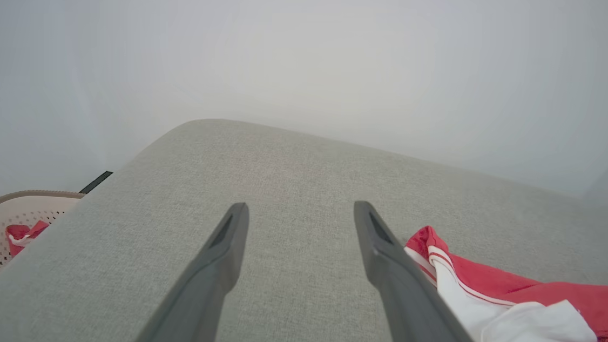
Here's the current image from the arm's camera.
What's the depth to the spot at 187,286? 0.065 m.
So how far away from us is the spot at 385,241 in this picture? Roughly 0.081 m.
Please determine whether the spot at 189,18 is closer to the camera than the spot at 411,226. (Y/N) N.
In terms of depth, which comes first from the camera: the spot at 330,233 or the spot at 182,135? The spot at 330,233, I think.
